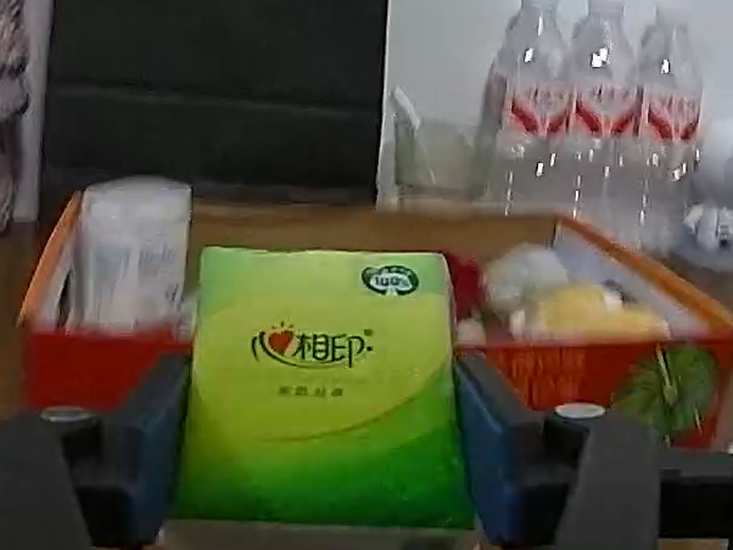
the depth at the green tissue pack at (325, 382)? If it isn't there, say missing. 135 millimetres
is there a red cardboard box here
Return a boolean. True
